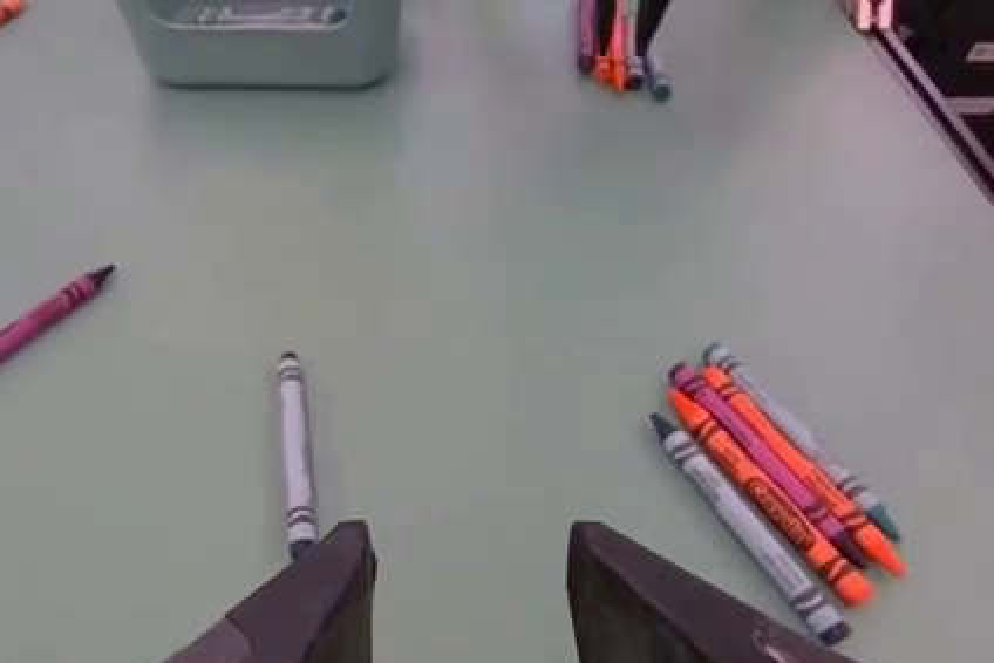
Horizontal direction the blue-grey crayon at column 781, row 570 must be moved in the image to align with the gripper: left.
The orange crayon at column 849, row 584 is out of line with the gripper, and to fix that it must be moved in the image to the left.
